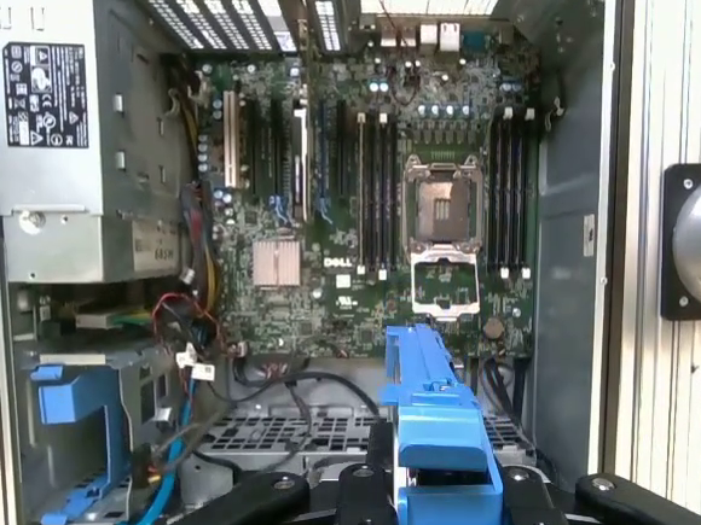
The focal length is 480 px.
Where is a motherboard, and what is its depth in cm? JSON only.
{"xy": [369, 178], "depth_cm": 45.7}
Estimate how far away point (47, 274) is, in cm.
31.2
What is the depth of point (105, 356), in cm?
33.7
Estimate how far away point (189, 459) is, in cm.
39.5
